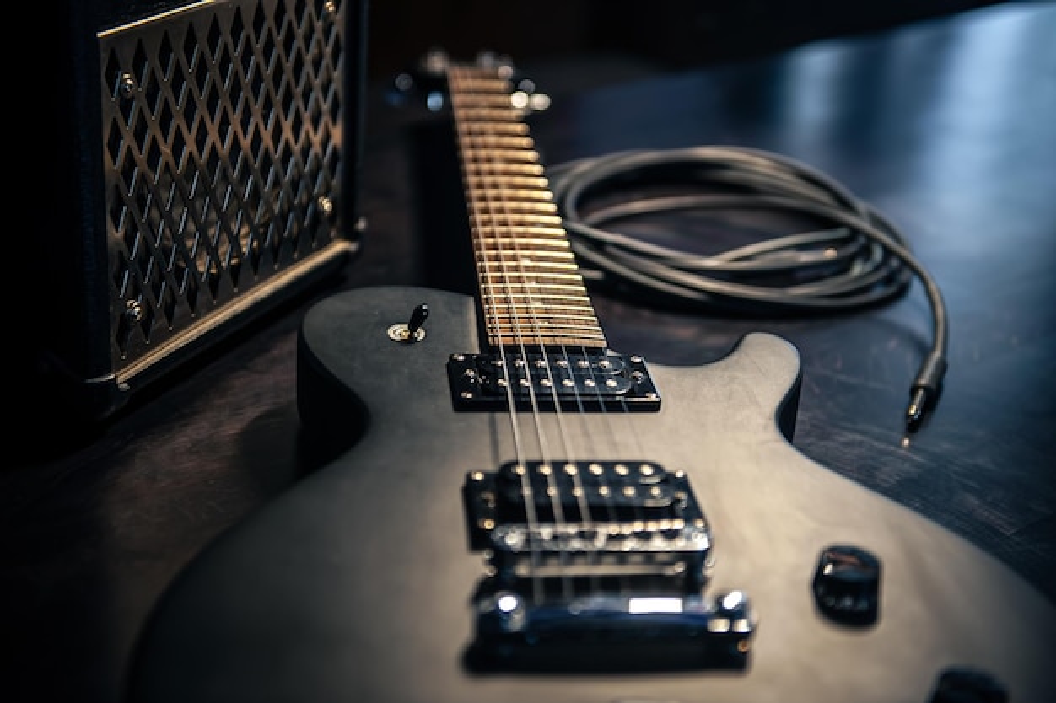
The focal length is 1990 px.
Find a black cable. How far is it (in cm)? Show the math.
Position in the image: (758, 265)
Edge pixels: (549, 171), (943, 305)
Size in the image = sqrt((943 - 549)^2 + (305 - 171)^2) = 416 px
Actual size ≈ 22.4 cm
Distance from the camera = focal length * actual size / size in the image = 1990 * 22.4 / 416 = 107.2 cm
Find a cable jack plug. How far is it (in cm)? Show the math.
Position in the image: (925, 390)
Edge pixels: (910, 430), (938, 354)
Size in the image = sqrt((938 - 910)^2 + (430 - 354)^2) = 81 px
Actual size ≈ 3.8 cm
Distance from the camera = focal length * actual size / size in the image = 1990 * 3.8 / 81 = 93.4 cm
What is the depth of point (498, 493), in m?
0.77
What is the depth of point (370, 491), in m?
0.77
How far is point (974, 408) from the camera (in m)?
0.94
